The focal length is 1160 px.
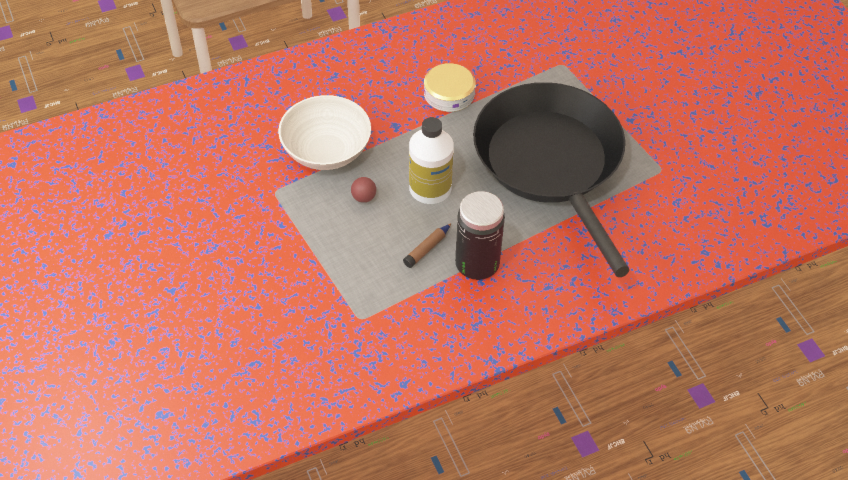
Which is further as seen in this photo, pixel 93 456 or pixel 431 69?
pixel 431 69

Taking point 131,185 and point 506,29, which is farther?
point 506,29

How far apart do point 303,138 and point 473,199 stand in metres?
0.370

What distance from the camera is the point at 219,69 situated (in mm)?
1974

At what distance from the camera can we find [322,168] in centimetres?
180.2

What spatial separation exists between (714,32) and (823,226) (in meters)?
0.439

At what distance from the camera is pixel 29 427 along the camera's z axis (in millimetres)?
1570

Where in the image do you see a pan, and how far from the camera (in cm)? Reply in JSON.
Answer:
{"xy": [553, 149], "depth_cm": 187.0}

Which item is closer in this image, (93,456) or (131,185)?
(93,456)

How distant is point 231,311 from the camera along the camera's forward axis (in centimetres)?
168.4

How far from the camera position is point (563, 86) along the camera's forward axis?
1898 mm

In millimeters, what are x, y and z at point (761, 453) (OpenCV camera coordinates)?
(724, 458, 2490)

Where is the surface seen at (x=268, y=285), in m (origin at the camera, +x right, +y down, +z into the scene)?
(-0.229, 0.067, 1.712)

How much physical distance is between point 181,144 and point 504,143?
0.521 meters

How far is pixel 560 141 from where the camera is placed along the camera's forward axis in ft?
6.167

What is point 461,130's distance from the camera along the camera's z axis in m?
1.897

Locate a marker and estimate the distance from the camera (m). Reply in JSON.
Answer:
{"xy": [425, 246], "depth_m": 1.736}

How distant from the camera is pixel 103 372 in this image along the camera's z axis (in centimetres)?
162.2

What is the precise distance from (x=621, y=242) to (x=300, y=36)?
5.580 feet
